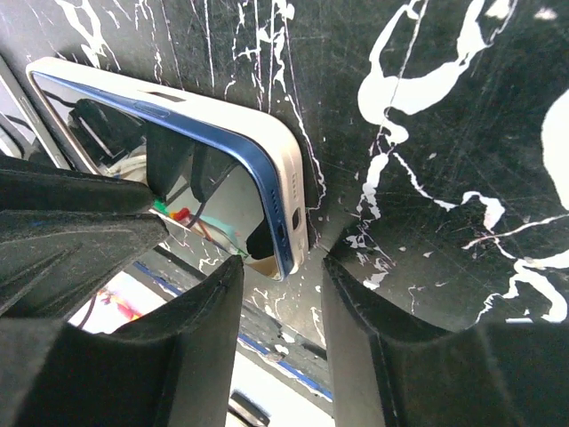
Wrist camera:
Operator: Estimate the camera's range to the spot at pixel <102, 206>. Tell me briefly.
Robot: Roughly 16.0 cm from the viewpoint.
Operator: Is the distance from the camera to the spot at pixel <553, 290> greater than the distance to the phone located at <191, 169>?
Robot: no
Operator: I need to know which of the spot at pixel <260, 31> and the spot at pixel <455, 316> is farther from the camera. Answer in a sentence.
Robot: That's the spot at pixel <455, 316>.
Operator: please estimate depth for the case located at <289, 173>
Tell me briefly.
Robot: Looks like 11.1 cm.
